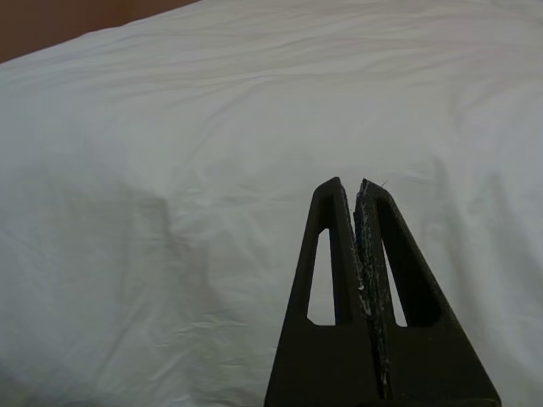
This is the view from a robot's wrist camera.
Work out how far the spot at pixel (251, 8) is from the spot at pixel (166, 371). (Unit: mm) 938 mm.
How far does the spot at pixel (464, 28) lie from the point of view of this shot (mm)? 900 mm.
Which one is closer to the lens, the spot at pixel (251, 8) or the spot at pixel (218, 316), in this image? The spot at pixel (218, 316).
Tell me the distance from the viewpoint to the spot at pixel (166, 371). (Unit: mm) 501 mm.
